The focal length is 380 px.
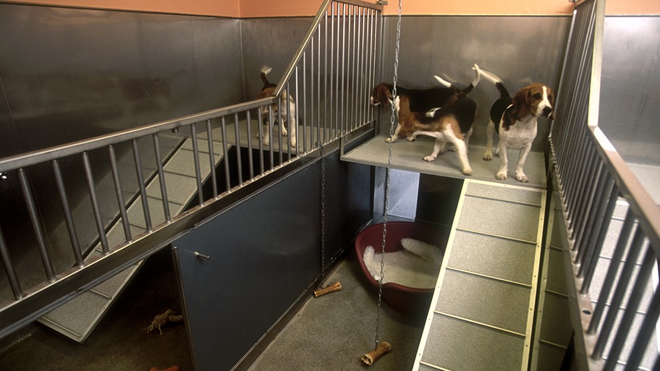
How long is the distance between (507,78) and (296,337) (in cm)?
222

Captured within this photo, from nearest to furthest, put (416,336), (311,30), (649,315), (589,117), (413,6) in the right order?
(649,315) < (589,117) < (311,30) < (416,336) < (413,6)

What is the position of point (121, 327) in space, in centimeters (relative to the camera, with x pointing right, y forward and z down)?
(-128, 235, 87)

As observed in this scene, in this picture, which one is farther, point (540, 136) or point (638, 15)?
point (540, 136)

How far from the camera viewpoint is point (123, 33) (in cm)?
238

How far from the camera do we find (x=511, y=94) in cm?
269

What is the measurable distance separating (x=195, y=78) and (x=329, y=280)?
73.3 inches

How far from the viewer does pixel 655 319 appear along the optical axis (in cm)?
65

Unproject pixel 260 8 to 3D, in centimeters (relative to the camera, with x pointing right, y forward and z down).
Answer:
(-59, 325, -150)

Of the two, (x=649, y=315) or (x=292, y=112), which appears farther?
(x=292, y=112)

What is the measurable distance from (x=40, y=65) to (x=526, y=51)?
2.89 metres

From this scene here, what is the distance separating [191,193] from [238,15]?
1.81 m

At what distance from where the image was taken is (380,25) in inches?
112

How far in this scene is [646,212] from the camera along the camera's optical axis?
0.71 m

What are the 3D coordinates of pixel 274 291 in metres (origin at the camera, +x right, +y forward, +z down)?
(-0.31, 2.18, 0.60)

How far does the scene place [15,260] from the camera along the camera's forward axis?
2.11 metres

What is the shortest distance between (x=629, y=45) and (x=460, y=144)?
3.83 feet

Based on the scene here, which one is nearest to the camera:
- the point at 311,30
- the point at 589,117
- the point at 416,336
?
the point at 589,117

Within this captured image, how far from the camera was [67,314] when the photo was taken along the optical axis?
221 centimetres

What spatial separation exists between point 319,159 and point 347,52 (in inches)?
29.0

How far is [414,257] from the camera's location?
2990 mm

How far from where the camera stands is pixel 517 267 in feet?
6.07
